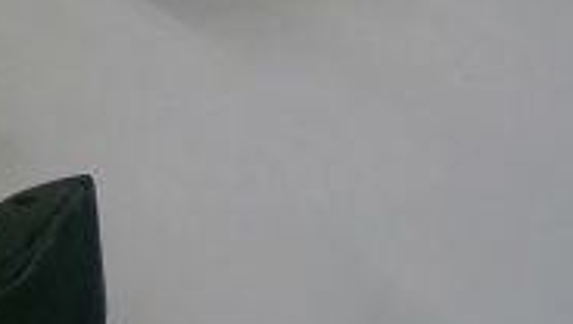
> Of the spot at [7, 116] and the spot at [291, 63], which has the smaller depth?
spot at [7, 116]
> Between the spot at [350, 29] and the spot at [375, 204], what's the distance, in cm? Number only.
10.3
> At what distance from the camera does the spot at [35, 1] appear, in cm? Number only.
26.5
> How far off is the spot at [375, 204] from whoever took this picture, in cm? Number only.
21.4
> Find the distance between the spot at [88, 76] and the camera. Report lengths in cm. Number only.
23.7
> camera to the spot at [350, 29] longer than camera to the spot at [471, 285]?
Yep
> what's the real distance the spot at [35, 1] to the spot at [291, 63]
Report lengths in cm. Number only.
10.1
